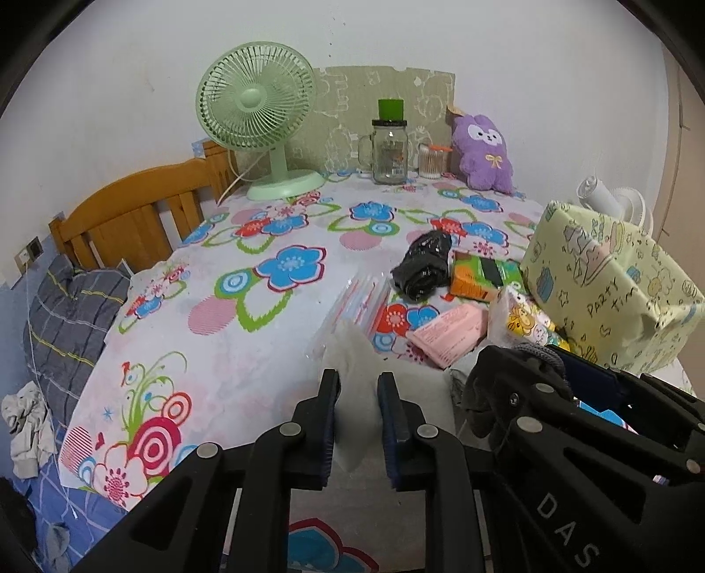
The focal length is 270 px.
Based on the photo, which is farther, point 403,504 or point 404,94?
point 404,94

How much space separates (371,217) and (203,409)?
0.337 meters

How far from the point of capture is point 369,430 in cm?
10.2

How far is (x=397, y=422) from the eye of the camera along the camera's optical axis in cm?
8.0

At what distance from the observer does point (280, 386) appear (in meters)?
0.186

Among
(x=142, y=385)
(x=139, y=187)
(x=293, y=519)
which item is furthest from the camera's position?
(x=139, y=187)

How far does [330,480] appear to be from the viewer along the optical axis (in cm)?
13.6

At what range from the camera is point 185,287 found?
284 millimetres

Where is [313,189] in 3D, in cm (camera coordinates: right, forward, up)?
(-8.7, 51.5, 24.4)

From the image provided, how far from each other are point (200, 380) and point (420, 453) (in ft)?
0.617

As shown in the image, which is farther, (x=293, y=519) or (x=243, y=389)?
(x=243, y=389)

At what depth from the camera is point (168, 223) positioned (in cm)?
66.0

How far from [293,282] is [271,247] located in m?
0.094

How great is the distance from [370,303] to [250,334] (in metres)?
0.108

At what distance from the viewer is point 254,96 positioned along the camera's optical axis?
31.3 cm

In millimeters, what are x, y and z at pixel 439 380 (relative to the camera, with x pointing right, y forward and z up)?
(58, 179, -50)

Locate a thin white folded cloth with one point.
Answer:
(353, 366)

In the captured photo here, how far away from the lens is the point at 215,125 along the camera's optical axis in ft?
1.150
